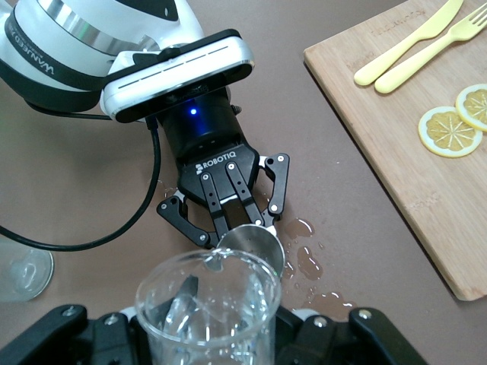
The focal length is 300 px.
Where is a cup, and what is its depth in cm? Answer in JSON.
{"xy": [207, 304], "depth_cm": 14.1}
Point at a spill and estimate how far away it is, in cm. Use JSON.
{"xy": [308, 265], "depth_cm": 30.9}
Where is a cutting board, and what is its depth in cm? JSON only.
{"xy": [438, 192], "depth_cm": 28.8}
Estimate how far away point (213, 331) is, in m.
0.13
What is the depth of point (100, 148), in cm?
42.7
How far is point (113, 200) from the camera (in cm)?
39.2
